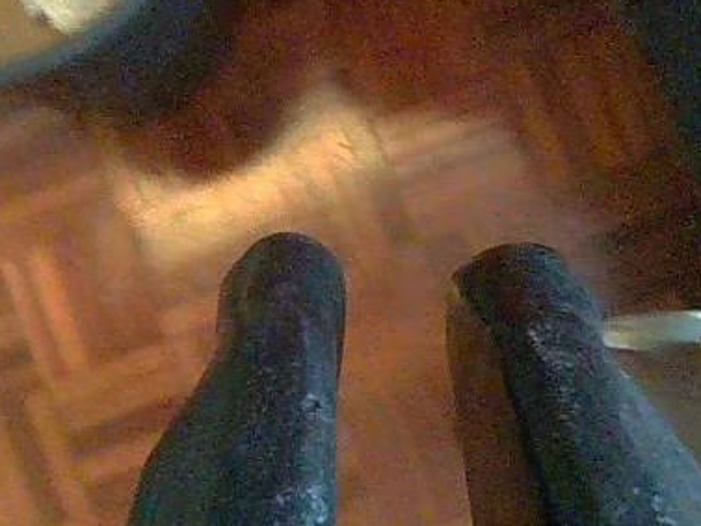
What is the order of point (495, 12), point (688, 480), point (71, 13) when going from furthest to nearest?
point (495, 12), point (71, 13), point (688, 480)

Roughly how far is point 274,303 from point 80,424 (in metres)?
0.664

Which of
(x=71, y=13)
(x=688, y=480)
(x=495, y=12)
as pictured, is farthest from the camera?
(x=495, y=12)

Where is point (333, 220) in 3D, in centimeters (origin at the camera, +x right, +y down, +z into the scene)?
(-1.6, -3.8, 67.2)

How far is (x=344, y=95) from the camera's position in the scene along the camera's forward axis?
66.8cm

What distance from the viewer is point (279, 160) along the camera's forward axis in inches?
26.37

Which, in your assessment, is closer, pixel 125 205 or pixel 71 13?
pixel 71 13

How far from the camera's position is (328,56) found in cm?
66.7

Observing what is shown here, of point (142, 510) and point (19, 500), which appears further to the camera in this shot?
point (19, 500)

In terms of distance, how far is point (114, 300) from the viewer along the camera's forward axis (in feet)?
2.219

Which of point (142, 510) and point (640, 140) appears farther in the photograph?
point (640, 140)

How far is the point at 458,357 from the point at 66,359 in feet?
2.135

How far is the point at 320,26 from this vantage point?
26.25 inches

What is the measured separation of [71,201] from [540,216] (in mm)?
422

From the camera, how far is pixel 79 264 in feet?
2.221

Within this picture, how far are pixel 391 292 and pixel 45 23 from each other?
0.352 meters

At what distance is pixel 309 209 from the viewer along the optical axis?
0.671m

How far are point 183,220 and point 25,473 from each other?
275 millimetres

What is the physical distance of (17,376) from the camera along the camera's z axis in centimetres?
68.3

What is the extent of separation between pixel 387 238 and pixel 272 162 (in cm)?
12.3

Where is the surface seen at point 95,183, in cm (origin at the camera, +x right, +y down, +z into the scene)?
(-23.1, -7.2, 67.4)

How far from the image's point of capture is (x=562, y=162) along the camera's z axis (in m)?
0.671

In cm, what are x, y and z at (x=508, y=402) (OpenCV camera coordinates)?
(1.5, 1.3, 7.1)
